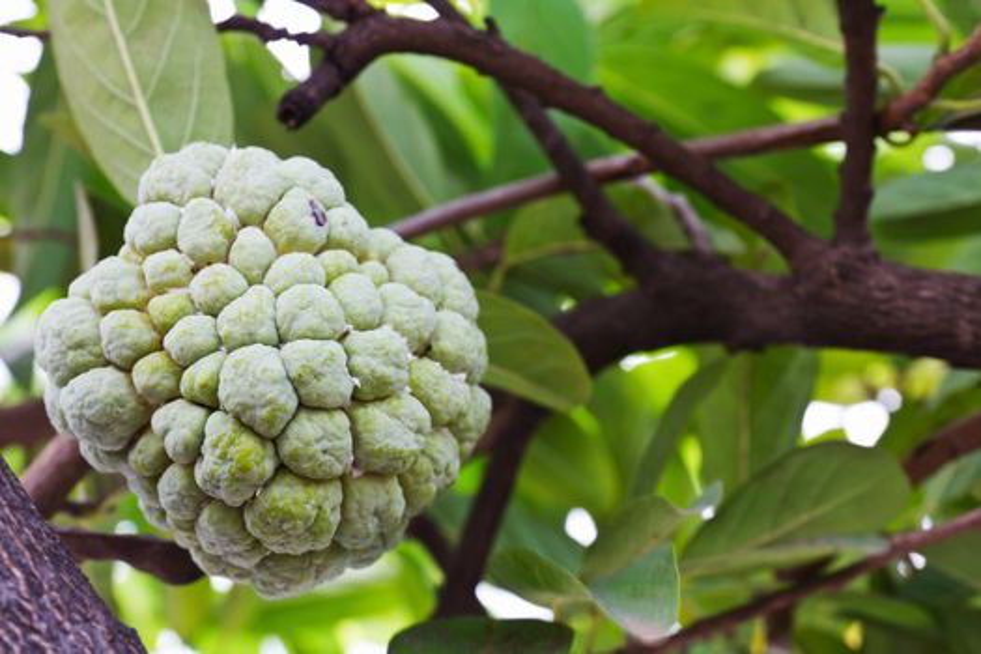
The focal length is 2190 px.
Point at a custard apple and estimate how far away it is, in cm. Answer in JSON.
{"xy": [268, 369], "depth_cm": 40.9}
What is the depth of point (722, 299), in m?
0.533
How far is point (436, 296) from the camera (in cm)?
43.9
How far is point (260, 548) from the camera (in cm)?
42.7
